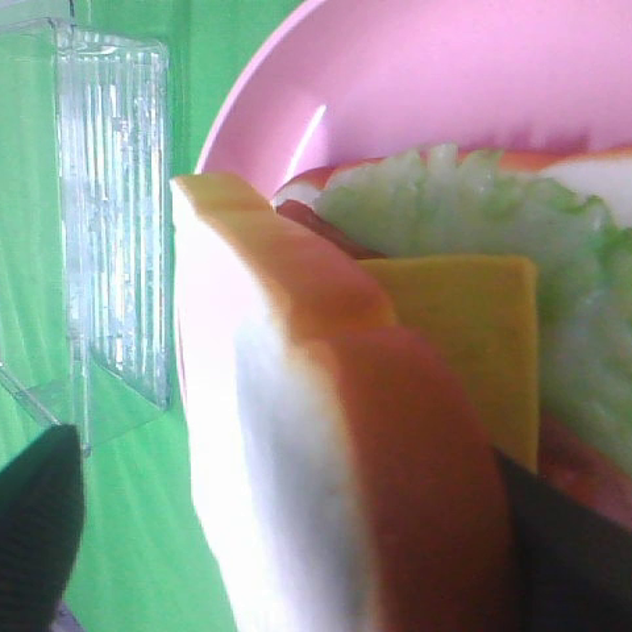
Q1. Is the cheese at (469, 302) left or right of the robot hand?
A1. right

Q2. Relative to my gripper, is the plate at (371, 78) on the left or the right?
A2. right

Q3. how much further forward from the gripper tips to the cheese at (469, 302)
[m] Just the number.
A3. 0.008

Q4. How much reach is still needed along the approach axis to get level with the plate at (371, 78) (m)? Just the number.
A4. 0.085

